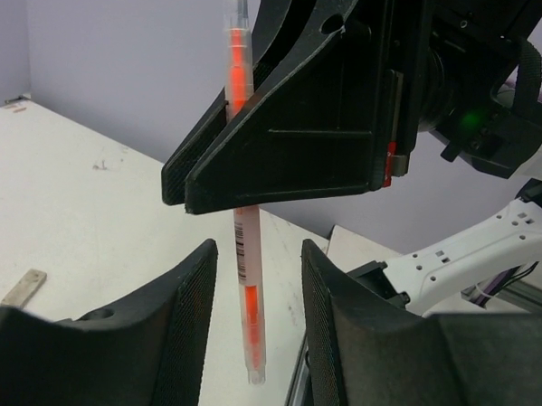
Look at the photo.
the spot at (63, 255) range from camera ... 47.0 cm
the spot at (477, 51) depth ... 19.9 cm
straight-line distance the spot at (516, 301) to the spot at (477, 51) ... 70.9 cm
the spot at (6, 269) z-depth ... 42.8 cm
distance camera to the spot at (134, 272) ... 48.4 cm
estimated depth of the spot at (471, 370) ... 3.1 cm
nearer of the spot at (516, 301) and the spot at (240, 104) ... the spot at (240, 104)
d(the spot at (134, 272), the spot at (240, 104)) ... 42.8 cm
